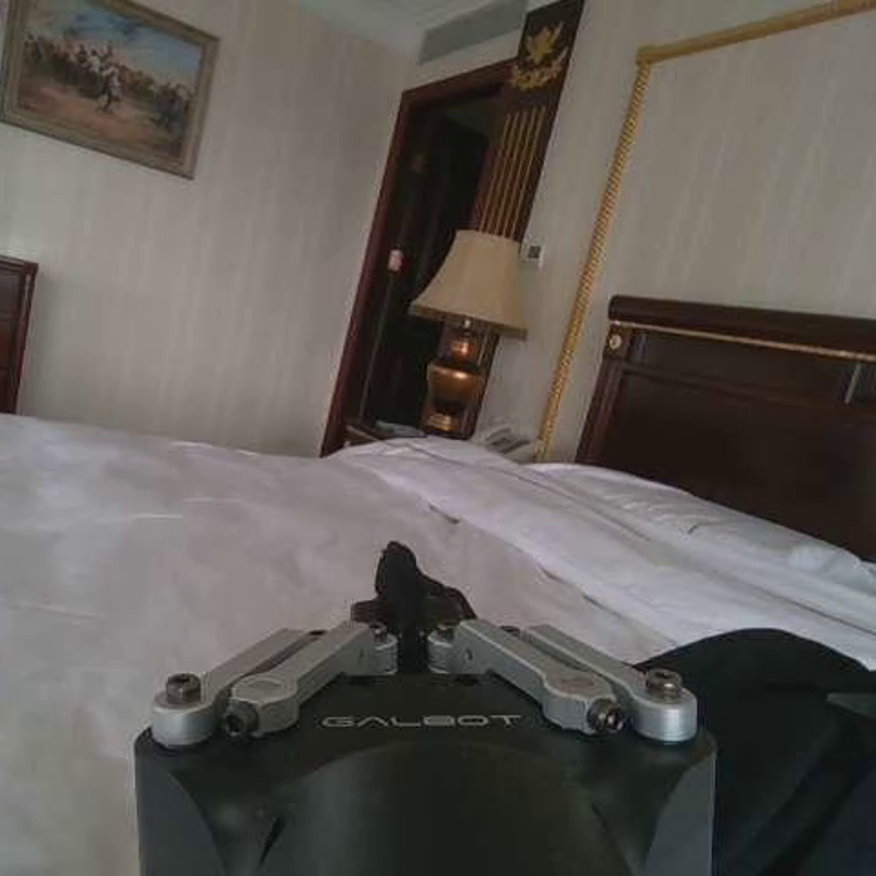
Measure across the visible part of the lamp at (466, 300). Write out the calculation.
Physical size ≈ 63.4 cm
Endpoints: (460, 230), (476, 407)
Size in the image = √((476 − 460)² + (407 − 230)²) = 178 px
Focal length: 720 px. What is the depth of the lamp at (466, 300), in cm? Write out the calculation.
Depth = focal length × physical size ÷ size in the image = 720 × 63.4 ÷ 178 = 256.4 cm
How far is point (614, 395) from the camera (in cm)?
222.2
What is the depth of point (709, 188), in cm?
207.6
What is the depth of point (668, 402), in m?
2.076
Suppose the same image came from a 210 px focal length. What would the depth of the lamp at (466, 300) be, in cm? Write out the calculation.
Depth = focal length × physical size ÷ size in the image = 210 × 63.4 ÷ 178 = 74.8 cm
